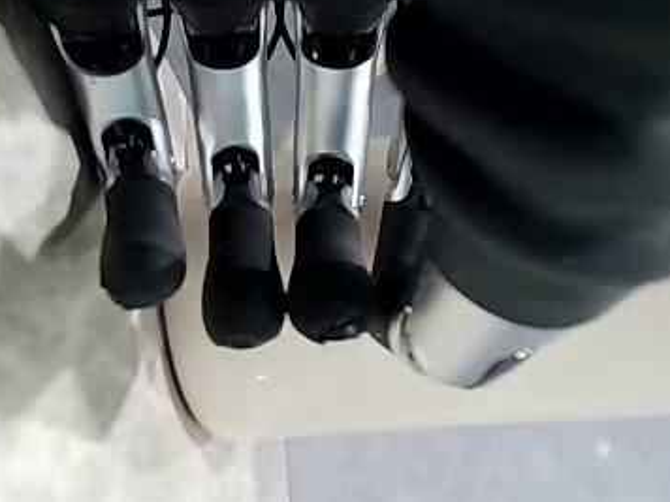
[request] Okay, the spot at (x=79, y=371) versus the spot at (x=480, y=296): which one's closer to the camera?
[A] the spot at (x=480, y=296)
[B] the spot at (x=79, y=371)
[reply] A
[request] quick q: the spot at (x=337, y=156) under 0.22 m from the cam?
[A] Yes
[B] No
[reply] A
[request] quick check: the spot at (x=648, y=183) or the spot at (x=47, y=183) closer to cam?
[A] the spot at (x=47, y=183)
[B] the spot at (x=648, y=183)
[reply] B
